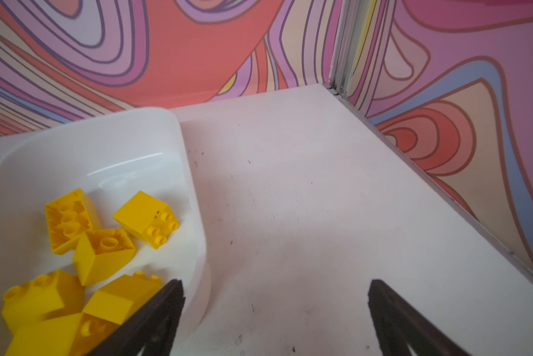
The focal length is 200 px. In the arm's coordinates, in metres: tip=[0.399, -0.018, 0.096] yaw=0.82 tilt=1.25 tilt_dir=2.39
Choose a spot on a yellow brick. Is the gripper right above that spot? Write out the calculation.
Yellow brick: pixel (105, 249)
Where the gripper would land: (273, 329)
Error right in the image: about -0.145 m
Error up in the image: about 0.053 m
Image right, in the arm's axes = (cos(yaw), sin(yaw)) = (cos(0.82), sin(0.82)) = (0.682, 0.731)
Image up, in the arm's axes = (-sin(yaw), cos(yaw)) = (-0.731, 0.682)
Move = error right * image right + error up * image up = -0.145 * (0.682, 0.731) + 0.053 * (-0.731, 0.682) = (-0.138, -0.070) m
Target = tip + move = (0.399, -0.018) + (-0.138, -0.070) = (0.261, -0.088) m
Distance to move = sqrt((-0.138)^2 + (-0.070)^2) = 0.155 m
Lined up (within 0.02 m)? 0.155 >= 0.02, so no
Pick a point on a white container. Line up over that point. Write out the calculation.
White container: pixel (115, 155)
Where the gripper would land: (273, 329)
Error right in the image: about -0.201 m
Error up in the image: about 0.173 m
Image right, in the arm's axes = (cos(yaw), sin(yaw)) = (cos(0.82), sin(0.82)) = (0.682, 0.731)
Image up, in the arm's axes = (-sin(yaw), cos(yaw)) = (-0.731, 0.682)
Move = error right * image right + error up * image up = -0.201 * (0.682, 0.731) + 0.173 * (-0.731, 0.682) = (-0.264, -0.029) m
Target = tip + move = (0.399, -0.018) + (-0.264, -0.029) = (0.135, -0.047) m
Distance to move = sqrt((-0.264)^2 + (-0.029)^2) = 0.266 m
Lined up before the move (within 0.02 m)? 0.266 >= 0.02, so no
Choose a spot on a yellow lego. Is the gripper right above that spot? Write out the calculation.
Yellow lego: pixel (144, 217)
Where the gripper would land: (273, 329)
Error right in the image: about -0.116 m
Error up in the image: about 0.075 m
Image right, in the arm's axes = (cos(yaw), sin(yaw)) = (cos(0.82), sin(0.82)) = (0.682, 0.731)
Image up, in the arm's axes = (-sin(yaw), cos(yaw)) = (-0.731, 0.682)
Move = error right * image right + error up * image up = -0.116 * (0.682, 0.731) + 0.075 * (-0.731, 0.682) = (-0.134, -0.034) m
Target = tip + move = (0.399, -0.018) + (-0.134, -0.034) = (0.265, -0.052) m
Distance to move = sqrt((-0.134)^2 + (-0.034)^2) = 0.138 m
Lined up (within 0.02 m)? 0.138 >= 0.02, so no
